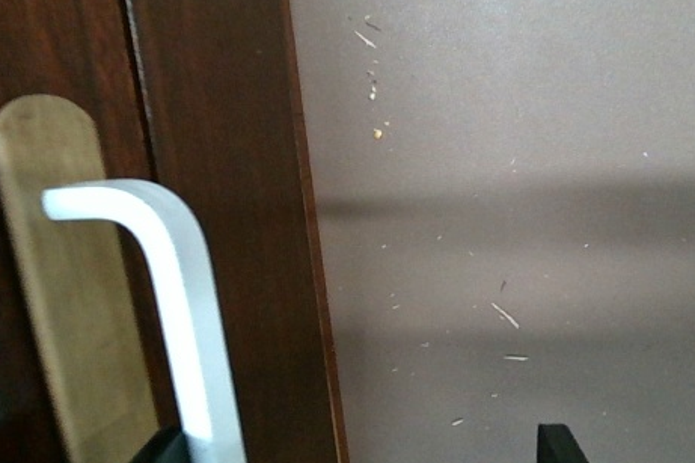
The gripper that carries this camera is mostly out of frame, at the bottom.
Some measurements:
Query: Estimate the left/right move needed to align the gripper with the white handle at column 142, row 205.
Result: From here, 4.7 cm to the left.
